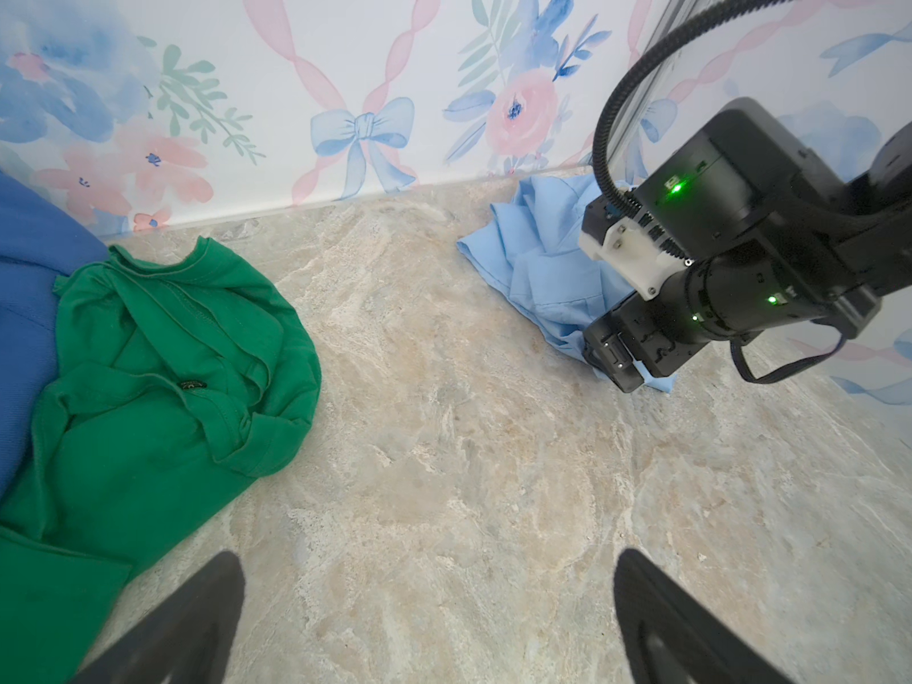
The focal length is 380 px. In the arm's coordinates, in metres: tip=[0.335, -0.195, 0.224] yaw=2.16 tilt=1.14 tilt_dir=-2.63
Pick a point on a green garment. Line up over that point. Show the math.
Green garment: at (177, 407)
Where the gripper would land: (370, 638)
Offset right in the image ≈ -0.155 m
Offset up in the image ≈ 0.126 m
Image right, in the arm's axes = (cos(yaw), sin(yaw)) = (cos(2.16), sin(2.16)) = (-0.556, 0.831)
Image up, in the arm's axes = (-sin(yaw), cos(yaw)) = (-0.831, -0.556)
Move = offset right × image right + offset up × image up = -0.155 × (-0.556, 0.831) + 0.126 × (-0.831, -0.556) = (-0.019, -0.199) m
New position = tip + move = (0.335, -0.195) + (-0.019, -0.199) = (0.316, -0.394) m
Distance to move = √((-0.019)² + (-0.199)²) = 0.200 m
Already lined up (within 0.02 m)? 0.200 ≥ 0.02, so no
